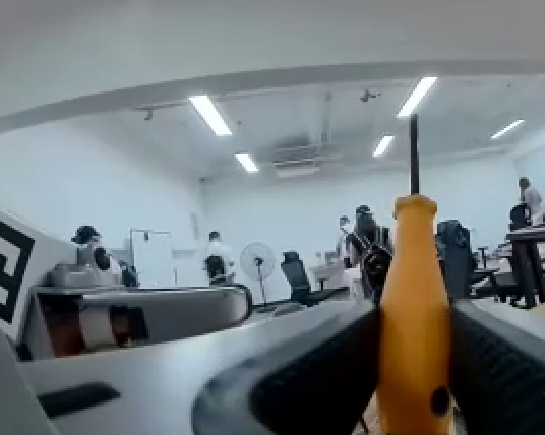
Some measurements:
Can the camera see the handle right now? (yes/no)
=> Yes
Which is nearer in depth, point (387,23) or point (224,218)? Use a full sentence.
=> The nearer to the camera, of point (387,23) and point (224,218), is point (387,23).
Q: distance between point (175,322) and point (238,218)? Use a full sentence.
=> From point (175,322) to point (238,218) it is 6.15 m.
